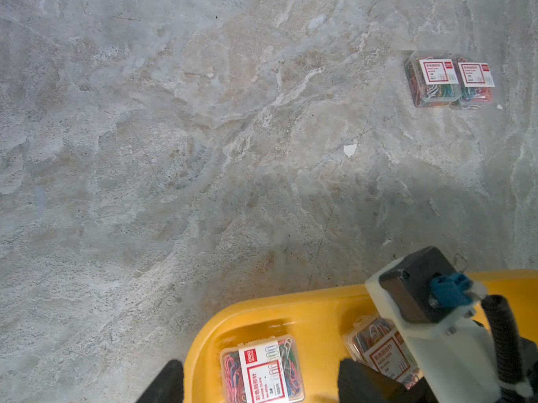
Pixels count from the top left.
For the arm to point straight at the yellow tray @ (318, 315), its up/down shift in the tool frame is 0.112 m down.
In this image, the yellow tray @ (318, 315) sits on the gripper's right.
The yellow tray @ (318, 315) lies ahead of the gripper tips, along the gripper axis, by 0.134 m.
